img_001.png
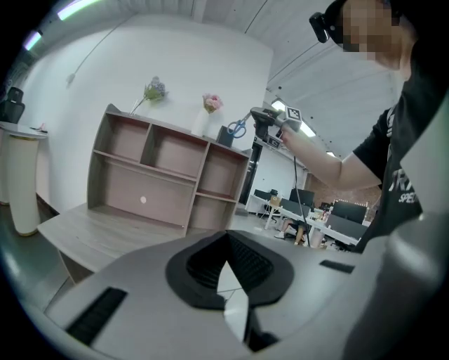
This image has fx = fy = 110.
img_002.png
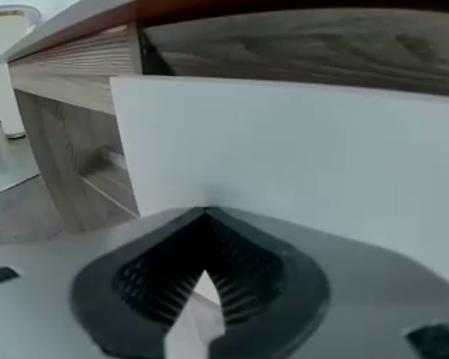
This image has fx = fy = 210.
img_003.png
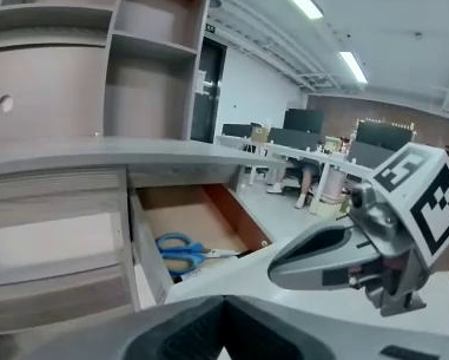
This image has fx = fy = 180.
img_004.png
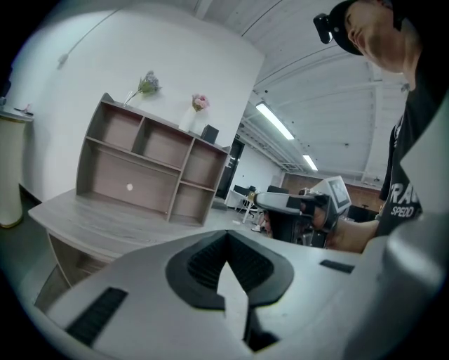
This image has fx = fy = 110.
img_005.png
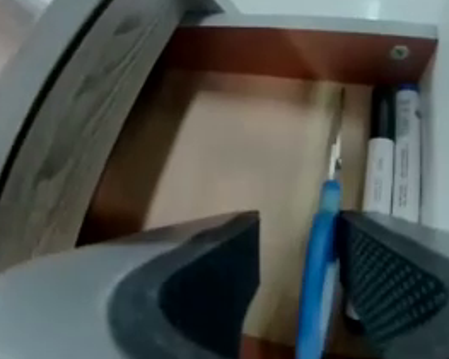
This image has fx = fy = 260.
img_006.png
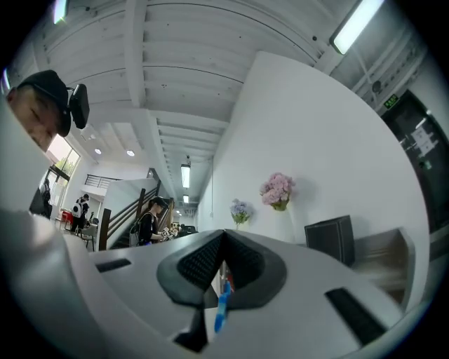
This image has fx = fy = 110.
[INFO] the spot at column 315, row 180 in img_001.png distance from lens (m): 4.18
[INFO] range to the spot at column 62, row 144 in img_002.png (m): 0.61
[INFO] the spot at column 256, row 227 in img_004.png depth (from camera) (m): 2.73
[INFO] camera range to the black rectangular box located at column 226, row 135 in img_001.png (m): 0.57
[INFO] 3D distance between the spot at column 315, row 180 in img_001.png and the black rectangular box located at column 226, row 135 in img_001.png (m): 5.59
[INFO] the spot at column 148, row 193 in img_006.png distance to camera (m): 4.32
